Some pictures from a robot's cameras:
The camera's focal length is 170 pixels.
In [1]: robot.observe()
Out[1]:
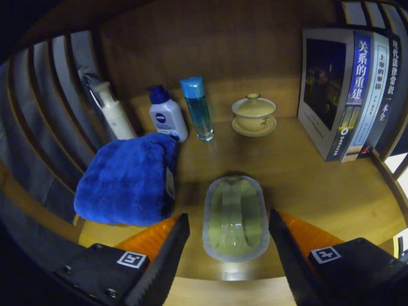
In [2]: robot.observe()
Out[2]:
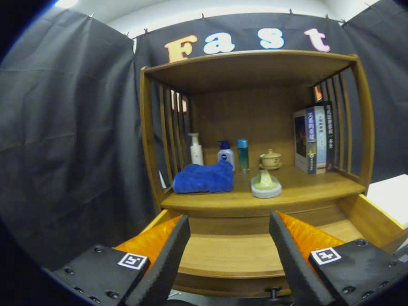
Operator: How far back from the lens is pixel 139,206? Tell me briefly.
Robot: The camera is 113.9 cm from pixel 139,206.
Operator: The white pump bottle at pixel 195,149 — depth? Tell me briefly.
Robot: Roughly 64.4 cm from the viewpoint.
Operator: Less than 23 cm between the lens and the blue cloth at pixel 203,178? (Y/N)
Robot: N
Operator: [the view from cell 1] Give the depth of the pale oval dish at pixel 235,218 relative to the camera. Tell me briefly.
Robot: That's 15.6 cm.
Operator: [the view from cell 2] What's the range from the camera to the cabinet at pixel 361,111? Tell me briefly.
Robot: It's about 27.2 cm away.
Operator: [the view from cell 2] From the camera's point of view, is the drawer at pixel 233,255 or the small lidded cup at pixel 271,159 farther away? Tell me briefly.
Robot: It would be the small lidded cup.
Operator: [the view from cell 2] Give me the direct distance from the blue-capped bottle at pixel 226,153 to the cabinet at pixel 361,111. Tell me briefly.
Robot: It's about 48.0 cm.
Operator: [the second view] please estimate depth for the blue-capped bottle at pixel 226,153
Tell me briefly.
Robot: I'd estimate 62.9 cm.
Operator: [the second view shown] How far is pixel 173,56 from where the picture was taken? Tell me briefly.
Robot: It's roughly 116.8 cm from the lens.
